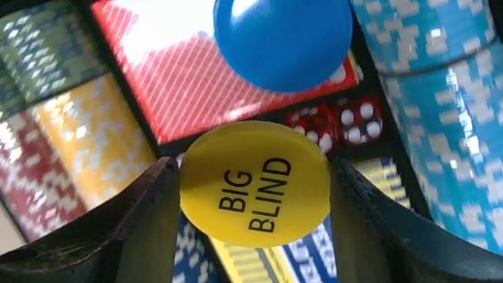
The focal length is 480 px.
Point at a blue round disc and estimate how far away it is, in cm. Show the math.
Pixel: (282, 2)
Edges: (215, 22), (351, 22)
Apparent size = 351 - 215 = 136 px
Real size: about 4.8 cm
Depth = focal length * real size / apparent size = 480 * 4.8 / 136 = 16.9 cm
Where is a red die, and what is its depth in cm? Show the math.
Pixel: (359, 118)
Edges: (338, 124), (382, 118)
Apparent size = sqrt((382 - 338)^2 + (124 - 118)^2) = 44 px
Real size: about 1.6 cm
Depth = focal length * real size / apparent size = 480 * 1.6 / 44 = 17.5 cm
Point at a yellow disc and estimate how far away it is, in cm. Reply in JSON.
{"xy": [255, 177], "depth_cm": 14.6}
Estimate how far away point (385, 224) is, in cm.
9.1
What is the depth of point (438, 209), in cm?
16.4
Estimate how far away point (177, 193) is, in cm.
13.1
